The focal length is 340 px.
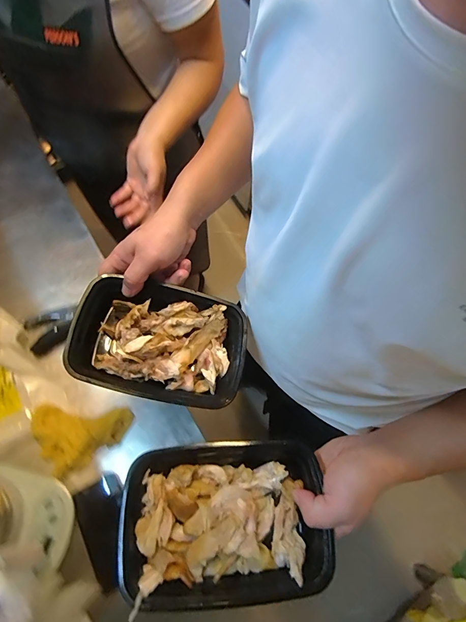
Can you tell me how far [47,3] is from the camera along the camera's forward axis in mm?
531

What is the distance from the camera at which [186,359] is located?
43.3 cm

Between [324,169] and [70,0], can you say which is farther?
[70,0]

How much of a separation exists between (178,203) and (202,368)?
0.211m

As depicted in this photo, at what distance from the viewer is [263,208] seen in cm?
35.0

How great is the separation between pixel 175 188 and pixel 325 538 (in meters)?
0.425

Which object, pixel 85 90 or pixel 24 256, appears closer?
pixel 85 90

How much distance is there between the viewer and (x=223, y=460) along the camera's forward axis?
15.82 inches

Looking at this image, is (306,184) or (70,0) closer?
(306,184)

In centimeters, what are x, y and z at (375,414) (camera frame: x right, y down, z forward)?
(18.2, 13.2, 43.8)

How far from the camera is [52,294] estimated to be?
0.714 metres

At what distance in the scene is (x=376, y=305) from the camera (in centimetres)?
25.6

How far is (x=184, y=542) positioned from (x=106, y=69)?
0.732 meters

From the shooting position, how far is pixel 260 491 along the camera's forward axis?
15.04 inches

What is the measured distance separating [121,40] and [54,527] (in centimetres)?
78.9

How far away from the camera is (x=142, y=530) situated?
13.79 inches

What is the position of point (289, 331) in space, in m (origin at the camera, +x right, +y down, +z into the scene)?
(0.060, 0.021, 0.360)

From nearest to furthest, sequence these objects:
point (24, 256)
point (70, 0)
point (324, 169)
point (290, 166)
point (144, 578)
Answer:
1. point (324, 169)
2. point (290, 166)
3. point (144, 578)
4. point (70, 0)
5. point (24, 256)

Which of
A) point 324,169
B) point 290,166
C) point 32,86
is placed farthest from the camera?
point 32,86

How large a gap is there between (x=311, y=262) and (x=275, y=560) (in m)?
0.307

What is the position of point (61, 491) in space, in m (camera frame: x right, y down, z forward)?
(-0.282, 0.297, 0.562)

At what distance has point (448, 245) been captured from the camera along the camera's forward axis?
0.191m

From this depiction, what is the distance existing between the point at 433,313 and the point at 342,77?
156 millimetres
